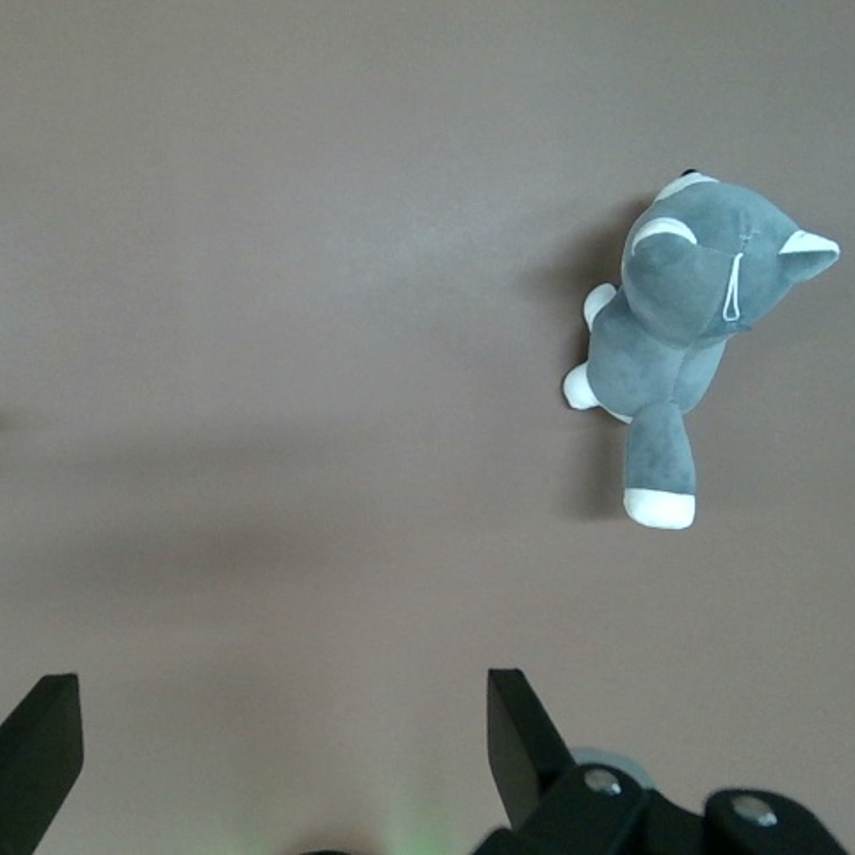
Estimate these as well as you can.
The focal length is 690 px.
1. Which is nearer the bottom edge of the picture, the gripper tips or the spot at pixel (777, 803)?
The spot at pixel (777, 803).
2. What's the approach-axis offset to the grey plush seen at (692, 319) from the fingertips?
Around 13.3 inches.
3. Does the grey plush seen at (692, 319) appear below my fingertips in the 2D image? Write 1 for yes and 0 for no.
0.
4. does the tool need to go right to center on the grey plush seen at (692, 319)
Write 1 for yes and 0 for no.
1
